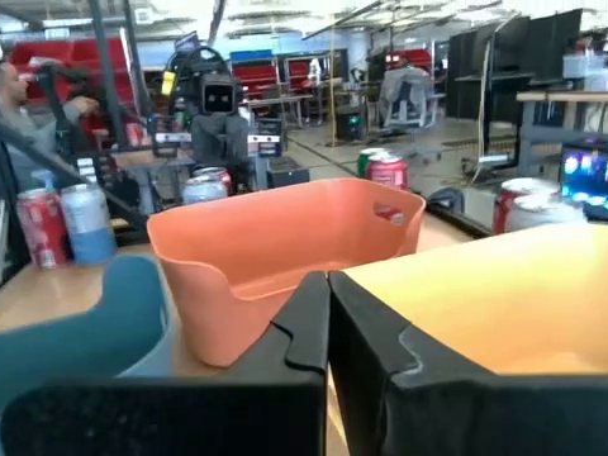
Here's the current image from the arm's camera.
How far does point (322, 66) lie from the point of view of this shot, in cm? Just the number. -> 535.4
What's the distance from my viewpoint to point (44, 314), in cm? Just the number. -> 49.9
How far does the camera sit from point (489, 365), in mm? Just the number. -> 340
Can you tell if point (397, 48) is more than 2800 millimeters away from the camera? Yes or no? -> Yes
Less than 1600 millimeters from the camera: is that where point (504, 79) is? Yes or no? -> No
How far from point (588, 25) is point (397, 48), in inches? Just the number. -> 92.2
